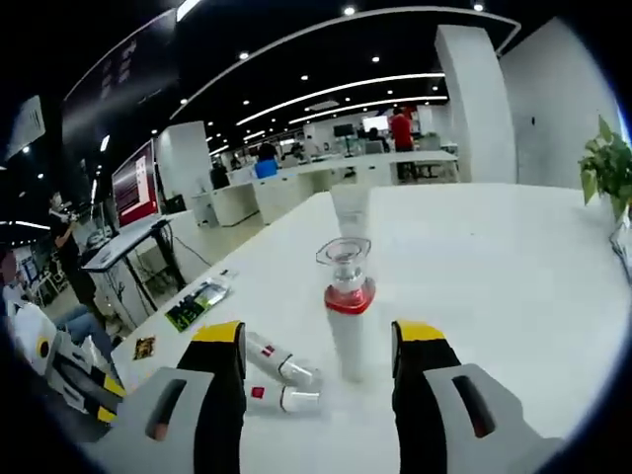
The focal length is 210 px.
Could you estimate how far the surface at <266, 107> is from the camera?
roughly 15 ft
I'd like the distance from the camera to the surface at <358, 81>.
roughly 13 ft
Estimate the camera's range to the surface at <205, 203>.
roughly 13 ft
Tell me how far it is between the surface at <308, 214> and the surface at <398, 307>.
roughly 2 ft
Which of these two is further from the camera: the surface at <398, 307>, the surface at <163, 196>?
the surface at <163, 196>
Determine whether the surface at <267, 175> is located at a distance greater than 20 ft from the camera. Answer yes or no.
no
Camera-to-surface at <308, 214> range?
roughly 3 ft
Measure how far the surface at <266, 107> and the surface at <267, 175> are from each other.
roughly 10 ft
